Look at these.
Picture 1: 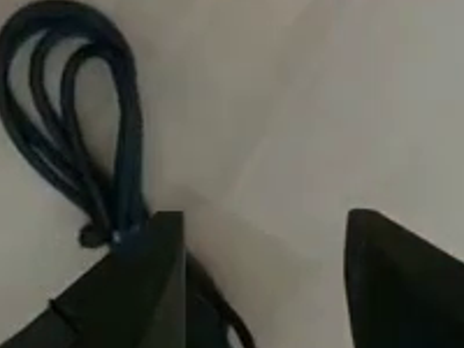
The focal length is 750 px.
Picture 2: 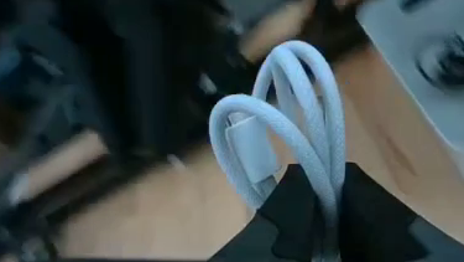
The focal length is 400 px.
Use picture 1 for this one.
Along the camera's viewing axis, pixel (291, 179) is 216 mm out.
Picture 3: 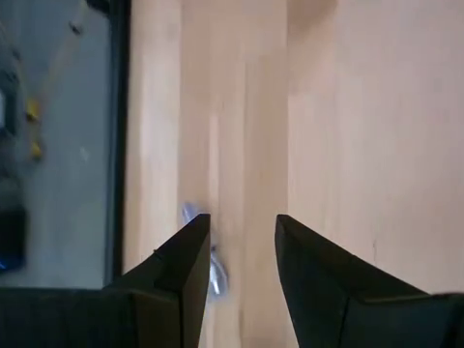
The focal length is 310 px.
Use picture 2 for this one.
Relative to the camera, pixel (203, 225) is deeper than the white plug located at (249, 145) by 316 mm.
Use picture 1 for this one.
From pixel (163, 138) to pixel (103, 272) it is 123 mm.
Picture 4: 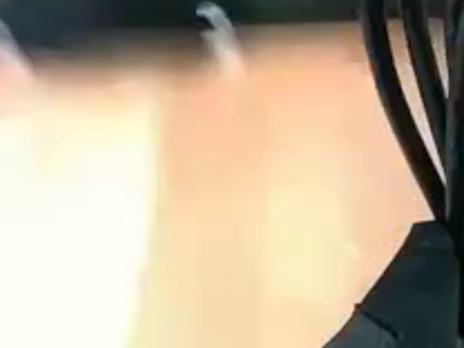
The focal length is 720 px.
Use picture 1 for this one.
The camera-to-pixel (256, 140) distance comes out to 210 mm.
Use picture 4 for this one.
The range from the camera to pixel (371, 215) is 316 mm.
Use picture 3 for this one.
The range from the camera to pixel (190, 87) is 376 mm.
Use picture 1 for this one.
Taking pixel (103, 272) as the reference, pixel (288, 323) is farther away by 151 mm.
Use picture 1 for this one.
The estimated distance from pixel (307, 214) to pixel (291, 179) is 12 mm.
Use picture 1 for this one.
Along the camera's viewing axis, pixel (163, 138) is 204 mm out.
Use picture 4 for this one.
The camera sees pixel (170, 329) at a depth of 301 mm.
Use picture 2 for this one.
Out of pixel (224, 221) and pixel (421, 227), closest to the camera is pixel (421, 227).
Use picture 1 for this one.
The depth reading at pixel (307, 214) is 221 mm.
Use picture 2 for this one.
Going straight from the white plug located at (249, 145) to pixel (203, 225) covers 331 mm.
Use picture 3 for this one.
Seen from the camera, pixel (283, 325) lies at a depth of 293 mm.
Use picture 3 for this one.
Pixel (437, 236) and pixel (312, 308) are 203 mm apart.
